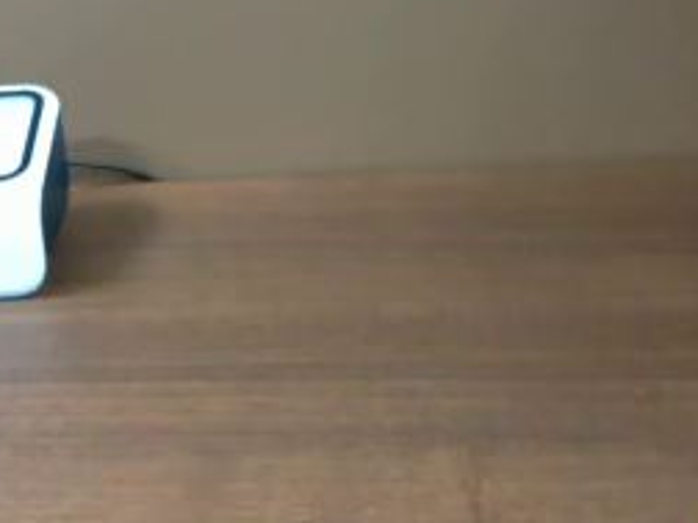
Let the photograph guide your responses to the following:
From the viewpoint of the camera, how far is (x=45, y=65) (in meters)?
0.59

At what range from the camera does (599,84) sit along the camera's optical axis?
62.8 centimetres

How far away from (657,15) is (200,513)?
448 millimetres

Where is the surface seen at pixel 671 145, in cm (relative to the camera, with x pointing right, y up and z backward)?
(22.8, 8.4, -65.5)

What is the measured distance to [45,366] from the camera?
1.450 ft

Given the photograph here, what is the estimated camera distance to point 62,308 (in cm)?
48.9

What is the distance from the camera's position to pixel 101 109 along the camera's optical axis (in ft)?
2.01

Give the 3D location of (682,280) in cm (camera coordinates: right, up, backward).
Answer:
(18.0, -0.9, -50.7)

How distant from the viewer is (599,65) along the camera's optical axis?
24.45 inches

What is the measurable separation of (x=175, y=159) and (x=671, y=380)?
363mm

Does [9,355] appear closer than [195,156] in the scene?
Yes

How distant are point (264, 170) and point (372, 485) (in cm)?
32.3

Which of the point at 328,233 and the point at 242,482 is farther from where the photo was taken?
the point at 328,233

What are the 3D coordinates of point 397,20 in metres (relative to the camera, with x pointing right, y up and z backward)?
(0.031, 0.161, -0.595)

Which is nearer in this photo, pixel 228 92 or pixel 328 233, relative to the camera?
pixel 328 233

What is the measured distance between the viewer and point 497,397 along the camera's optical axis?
42.0cm

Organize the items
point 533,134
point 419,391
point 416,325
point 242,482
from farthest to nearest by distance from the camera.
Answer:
point 533,134
point 416,325
point 419,391
point 242,482

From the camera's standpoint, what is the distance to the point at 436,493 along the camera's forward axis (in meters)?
0.36

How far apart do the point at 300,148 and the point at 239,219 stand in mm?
86

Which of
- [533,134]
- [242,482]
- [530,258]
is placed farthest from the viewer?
[533,134]

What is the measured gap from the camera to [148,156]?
2.072 feet

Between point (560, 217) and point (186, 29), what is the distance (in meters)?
0.27
